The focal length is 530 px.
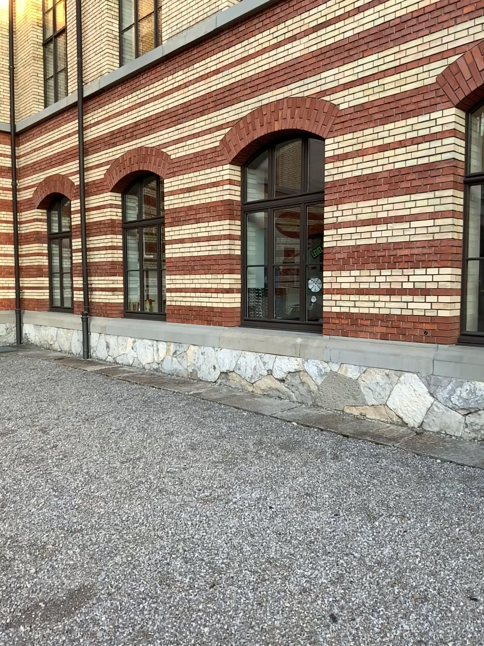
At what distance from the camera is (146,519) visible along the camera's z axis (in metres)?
3.53

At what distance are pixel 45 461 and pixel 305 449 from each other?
2284 mm

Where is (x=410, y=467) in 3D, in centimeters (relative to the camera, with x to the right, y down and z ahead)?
(142, 126, 447)

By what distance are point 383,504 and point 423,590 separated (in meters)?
1.01

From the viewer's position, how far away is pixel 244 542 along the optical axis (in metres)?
3.21

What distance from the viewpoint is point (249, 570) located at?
2906 millimetres

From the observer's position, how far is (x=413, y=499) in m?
3.82

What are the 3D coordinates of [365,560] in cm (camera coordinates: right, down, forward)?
(70, 137, 300)

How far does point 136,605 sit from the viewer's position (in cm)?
260

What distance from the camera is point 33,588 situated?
2.75 m

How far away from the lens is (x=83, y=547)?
3.16 m

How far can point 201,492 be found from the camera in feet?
13.1

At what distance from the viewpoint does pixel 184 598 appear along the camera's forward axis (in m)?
2.66

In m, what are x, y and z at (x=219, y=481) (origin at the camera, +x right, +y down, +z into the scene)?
(-0.17, 1.29, 4.17)
